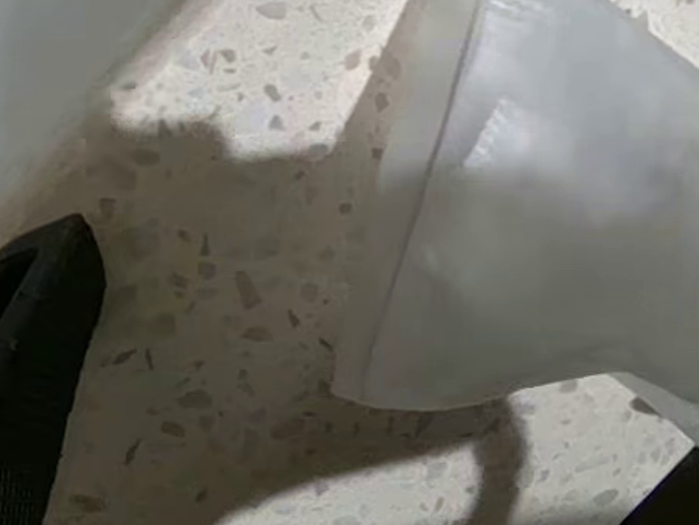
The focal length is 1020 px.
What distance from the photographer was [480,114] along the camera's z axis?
0.139 m

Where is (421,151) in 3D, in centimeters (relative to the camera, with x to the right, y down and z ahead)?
(1.0, -1.5, 14.1)

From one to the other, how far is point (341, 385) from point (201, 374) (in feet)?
0.067

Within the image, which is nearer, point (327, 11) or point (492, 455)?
point (327, 11)

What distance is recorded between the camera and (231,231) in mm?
142

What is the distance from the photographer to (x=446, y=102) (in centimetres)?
13.9

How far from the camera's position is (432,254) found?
0.139 m

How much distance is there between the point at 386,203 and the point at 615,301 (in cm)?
3.7

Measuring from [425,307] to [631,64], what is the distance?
0.154 ft

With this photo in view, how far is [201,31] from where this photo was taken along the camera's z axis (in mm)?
130

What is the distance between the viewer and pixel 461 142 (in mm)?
139

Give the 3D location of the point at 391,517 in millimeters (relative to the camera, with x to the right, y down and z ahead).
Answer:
(7, 44, 172)

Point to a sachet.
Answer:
(570,223)

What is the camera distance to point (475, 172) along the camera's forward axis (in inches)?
5.49

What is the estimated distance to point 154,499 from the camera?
15.3cm

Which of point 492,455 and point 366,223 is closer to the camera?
point 366,223

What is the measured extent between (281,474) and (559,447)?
5.4cm
